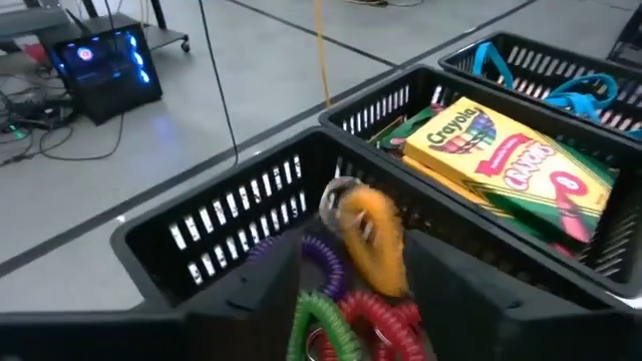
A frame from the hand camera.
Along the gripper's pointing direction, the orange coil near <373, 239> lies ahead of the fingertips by 0.04 m.
